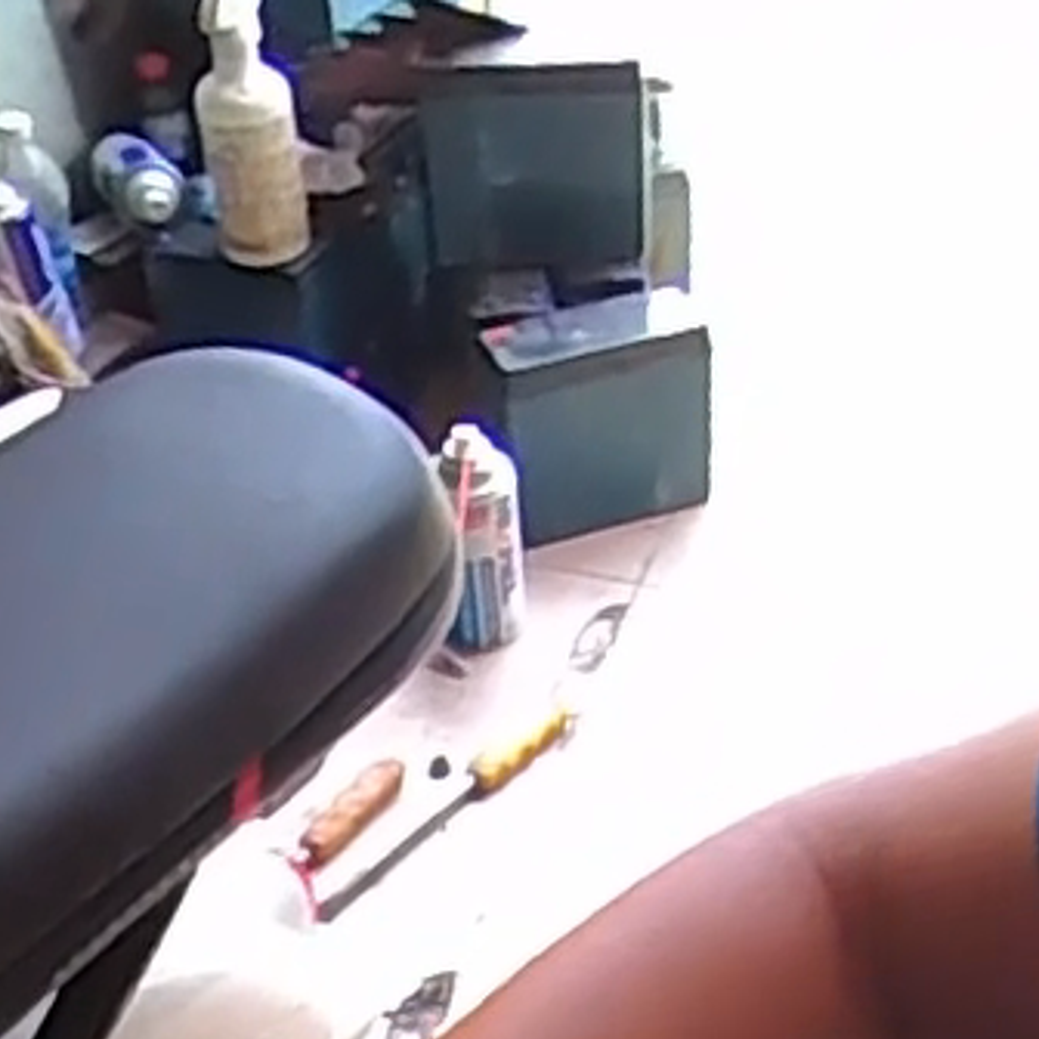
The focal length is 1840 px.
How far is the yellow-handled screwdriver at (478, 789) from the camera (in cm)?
128.7
